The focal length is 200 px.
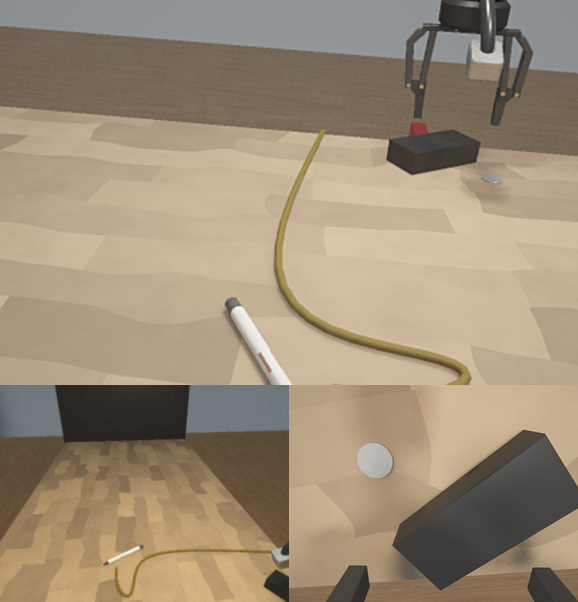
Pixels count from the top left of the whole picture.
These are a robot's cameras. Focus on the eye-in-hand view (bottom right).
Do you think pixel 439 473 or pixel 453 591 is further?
pixel 453 591

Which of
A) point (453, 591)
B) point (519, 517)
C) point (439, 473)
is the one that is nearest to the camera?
point (519, 517)

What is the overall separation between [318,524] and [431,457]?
0.10 m

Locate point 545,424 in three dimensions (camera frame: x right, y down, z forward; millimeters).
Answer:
(67, -41, 119)

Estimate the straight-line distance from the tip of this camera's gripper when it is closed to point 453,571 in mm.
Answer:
29

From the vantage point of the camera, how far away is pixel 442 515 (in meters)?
0.11

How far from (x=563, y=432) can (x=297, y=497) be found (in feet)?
0.59

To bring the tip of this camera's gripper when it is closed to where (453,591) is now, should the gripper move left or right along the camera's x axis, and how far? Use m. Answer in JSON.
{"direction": "right", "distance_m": 0.120}

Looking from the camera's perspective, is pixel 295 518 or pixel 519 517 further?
pixel 295 518

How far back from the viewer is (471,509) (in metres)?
0.11

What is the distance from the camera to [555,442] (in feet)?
0.40

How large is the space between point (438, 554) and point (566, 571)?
1.40m

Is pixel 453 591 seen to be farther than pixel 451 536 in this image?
Yes

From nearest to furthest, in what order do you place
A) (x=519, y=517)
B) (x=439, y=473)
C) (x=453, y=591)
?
1. (x=519, y=517)
2. (x=439, y=473)
3. (x=453, y=591)

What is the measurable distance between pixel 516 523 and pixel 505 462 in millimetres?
36

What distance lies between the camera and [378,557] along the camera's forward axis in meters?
0.16

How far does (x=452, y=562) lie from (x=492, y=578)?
125.8 cm

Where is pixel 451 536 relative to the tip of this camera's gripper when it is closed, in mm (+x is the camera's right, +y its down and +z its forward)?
(3, -17, 18)

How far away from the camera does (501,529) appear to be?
11.4 centimetres

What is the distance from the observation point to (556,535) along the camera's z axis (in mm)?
147

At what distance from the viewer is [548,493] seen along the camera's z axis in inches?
4.15

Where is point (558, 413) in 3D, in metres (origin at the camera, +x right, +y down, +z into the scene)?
(0.073, -0.047, 0.116)

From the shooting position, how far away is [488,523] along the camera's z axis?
0.371ft

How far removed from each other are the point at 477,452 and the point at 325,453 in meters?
0.10

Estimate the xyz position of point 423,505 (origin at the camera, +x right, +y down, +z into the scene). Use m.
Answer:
(-0.007, 0.009, 0.140)

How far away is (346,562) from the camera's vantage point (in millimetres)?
161
